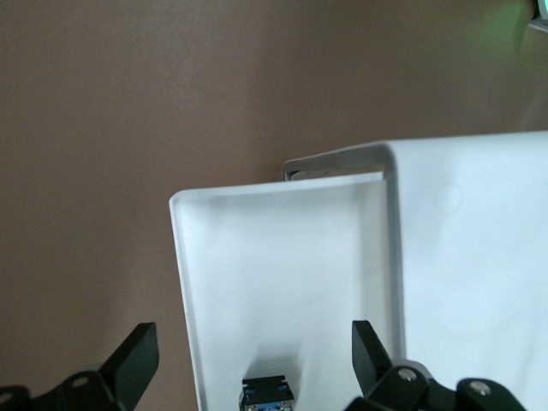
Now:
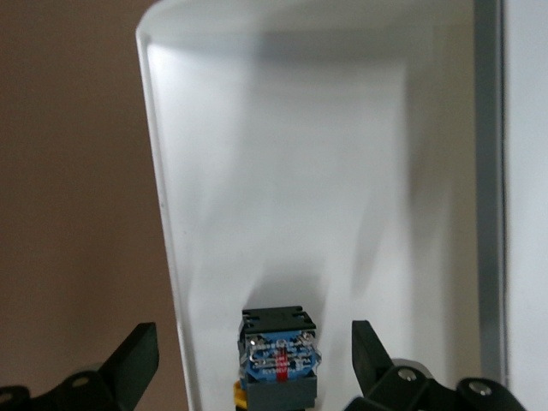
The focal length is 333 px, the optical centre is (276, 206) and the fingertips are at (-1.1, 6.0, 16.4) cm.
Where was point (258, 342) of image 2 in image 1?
[253, 409]
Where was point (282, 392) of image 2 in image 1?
out of view
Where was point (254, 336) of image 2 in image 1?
[251, 406]
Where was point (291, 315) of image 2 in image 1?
[277, 386]
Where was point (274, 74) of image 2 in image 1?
[266, 218]
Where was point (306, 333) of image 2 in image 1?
[287, 402]
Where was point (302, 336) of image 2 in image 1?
[284, 404]
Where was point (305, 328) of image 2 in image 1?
[286, 399]
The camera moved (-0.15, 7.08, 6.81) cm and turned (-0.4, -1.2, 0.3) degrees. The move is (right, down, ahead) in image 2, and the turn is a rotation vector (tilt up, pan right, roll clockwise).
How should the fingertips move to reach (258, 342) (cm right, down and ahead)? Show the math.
In image 1: (253, 409)
Lens distortion: small
Without the rotation = (253, 409) rotated by (0.4, 1.2, -0.3) degrees = (261, 406)
Parallax in y = 406 - 342 = 64 px
Pixels from centre = 406 - 206 = 200 px
Depth = (focal length × move down - pixels from centre × move ahead) / parallax = (333 × 7.08 - 200 × 6.81) / 64 = (2357.64 - 1362) / 64 = 995.64 / 64 = 15.6 cm
Right of the camera = (x - centre x) × depth / focal length = (258 - 276) × 15.6 / 333 = -0.8 cm
Down from the camera = (y - centre y) × depth / focal length = (342 - 206) × 15.6 / 333 = 6.4 cm
From the fingertips = (right, down, depth) - fingertips = (-0.8, 6.4, 15.6) - (-1.1, 6.0, 16.4) = (0.3, 0.4, -0.8) cm
Between the fingers? yes
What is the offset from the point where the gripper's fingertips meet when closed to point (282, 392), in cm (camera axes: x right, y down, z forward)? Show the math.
In image 1: out of view, so can't triangulate
Depth by eye ≈ 15.2 cm
Right of the camera = (x - centre x) × depth / focal length = (282 - 276) × 15.2 / 333 = 0.3 cm
Down from the camera = (y - centre y) × depth / focal length = (392 - 206) × 15.2 / 333 = 8.5 cm
From the fingertips = (right, down, depth) - fingertips = (0.3, 8.5, 15.2) - (-1.1, 6.0, 16.4) = (1.4, 2.5, -1.2) cm
Between the fingers? no
